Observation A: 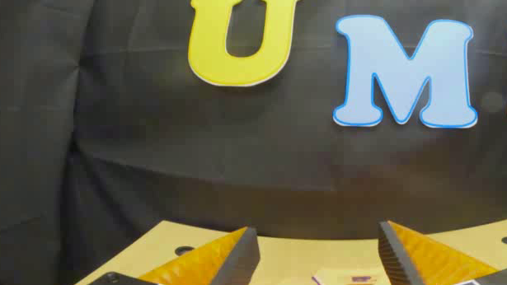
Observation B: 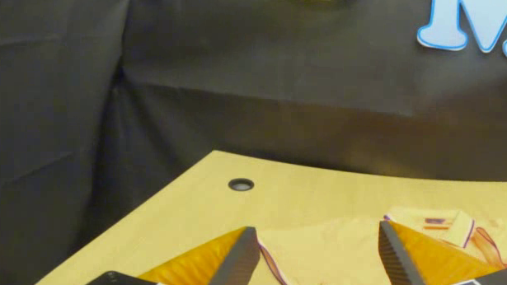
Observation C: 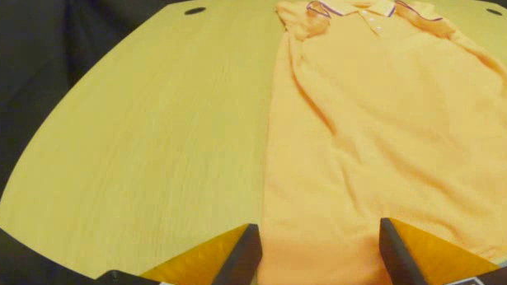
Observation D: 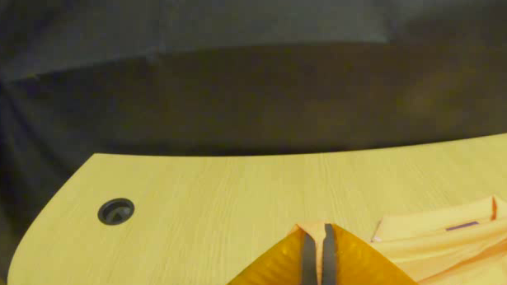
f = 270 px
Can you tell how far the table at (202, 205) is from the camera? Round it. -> 30 centimetres
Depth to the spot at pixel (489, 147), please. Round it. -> 30 centimetres
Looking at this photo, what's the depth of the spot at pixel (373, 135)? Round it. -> 35 centimetres
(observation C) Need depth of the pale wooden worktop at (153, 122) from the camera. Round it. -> 28 centimetres
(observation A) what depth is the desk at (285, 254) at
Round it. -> 62 centimetres
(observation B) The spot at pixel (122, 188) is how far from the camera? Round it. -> 103 centimetres
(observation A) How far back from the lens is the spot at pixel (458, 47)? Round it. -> 51 centimetres
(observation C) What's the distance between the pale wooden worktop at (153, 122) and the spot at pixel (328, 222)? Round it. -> 21 centimetres
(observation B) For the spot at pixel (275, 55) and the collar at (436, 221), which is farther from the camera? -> The spot at pixel (275, 55)
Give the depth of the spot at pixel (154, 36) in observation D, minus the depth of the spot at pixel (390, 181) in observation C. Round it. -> 15 centimetres
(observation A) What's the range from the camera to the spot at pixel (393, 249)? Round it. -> 11 centimetres
